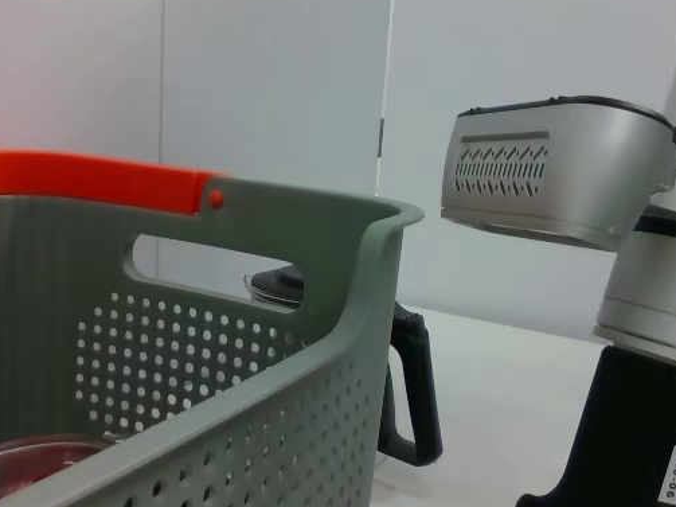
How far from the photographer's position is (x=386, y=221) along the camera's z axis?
31.0cm

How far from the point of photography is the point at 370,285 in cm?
29.2

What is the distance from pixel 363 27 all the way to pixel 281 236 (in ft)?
1.598

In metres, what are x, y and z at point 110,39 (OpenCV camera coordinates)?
(-0.143, -0.135, 0.516)

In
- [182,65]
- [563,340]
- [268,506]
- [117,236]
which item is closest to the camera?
[268,506]

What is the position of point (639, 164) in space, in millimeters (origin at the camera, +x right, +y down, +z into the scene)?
(93, -28, 258)

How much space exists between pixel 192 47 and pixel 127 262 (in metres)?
0.212

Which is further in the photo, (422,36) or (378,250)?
(422,36)

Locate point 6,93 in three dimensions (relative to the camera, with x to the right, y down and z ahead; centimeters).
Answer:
(-18.4, -8.9, 45.3)

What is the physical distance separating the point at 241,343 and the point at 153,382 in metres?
0.060

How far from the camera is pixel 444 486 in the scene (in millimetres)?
521

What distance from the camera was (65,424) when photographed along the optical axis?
1.532 ft

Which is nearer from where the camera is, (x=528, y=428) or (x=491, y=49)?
(x=528, y=428)

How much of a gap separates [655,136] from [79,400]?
0.340 meters

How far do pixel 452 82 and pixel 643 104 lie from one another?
18.9 cm

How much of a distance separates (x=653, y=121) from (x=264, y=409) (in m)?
0.149

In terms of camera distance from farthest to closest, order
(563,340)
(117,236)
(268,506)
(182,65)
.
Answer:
(563,340) > (182,65) > (117,236) > (268,506)

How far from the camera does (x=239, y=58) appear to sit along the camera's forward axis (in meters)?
0.645

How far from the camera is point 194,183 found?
423 mm

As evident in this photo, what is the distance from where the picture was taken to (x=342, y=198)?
0.378 meters

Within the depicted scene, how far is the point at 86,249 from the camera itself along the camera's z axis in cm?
44.9

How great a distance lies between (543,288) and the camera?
0.871 meters

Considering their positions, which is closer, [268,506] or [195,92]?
[268,506]
